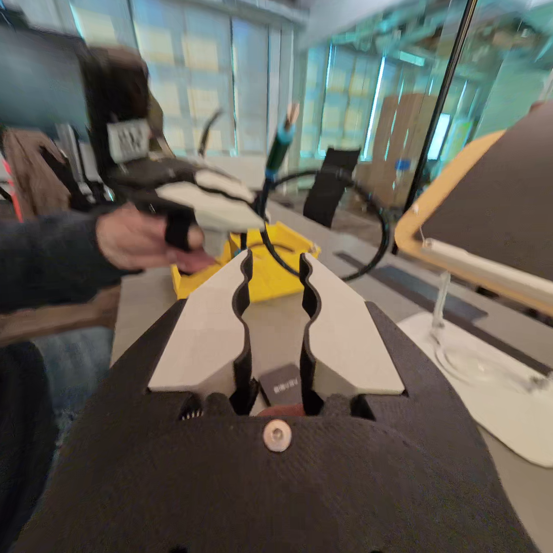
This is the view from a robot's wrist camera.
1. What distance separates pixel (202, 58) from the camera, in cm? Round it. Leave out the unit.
394
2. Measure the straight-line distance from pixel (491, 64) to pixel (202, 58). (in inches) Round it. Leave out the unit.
175
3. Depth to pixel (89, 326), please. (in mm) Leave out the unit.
1395
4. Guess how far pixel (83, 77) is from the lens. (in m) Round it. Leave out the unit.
0.17
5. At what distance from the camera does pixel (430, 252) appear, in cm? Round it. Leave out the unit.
33
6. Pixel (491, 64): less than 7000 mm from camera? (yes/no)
Yes.
